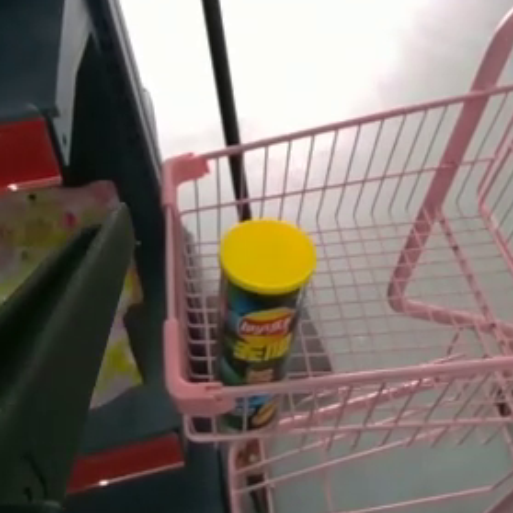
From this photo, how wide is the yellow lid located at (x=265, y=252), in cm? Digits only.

6.6

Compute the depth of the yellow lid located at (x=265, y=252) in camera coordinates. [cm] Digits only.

42.0

